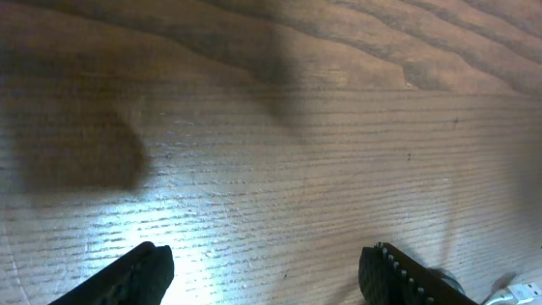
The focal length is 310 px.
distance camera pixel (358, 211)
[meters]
0.166 m
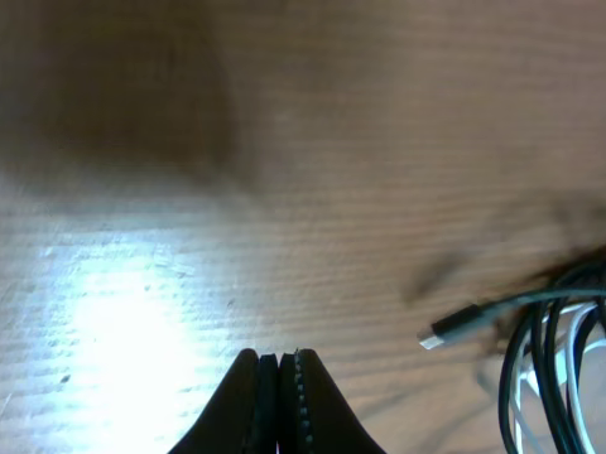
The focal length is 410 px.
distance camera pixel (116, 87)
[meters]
0.112 m
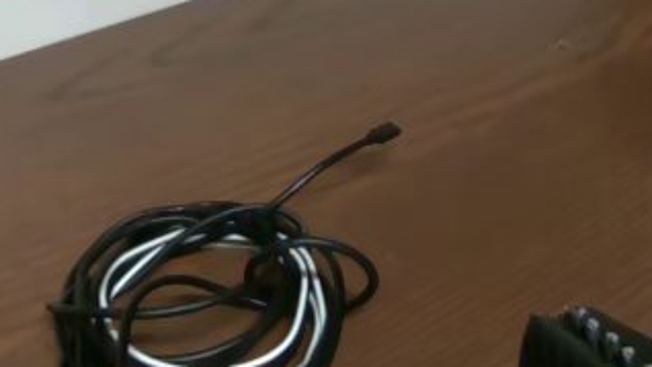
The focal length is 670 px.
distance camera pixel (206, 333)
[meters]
0.321 m
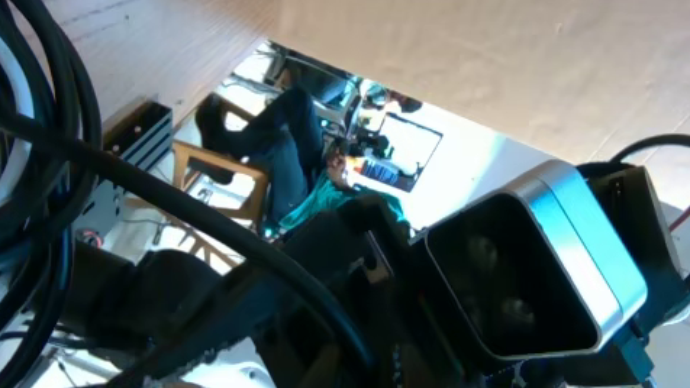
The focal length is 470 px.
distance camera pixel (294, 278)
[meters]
0.095 m
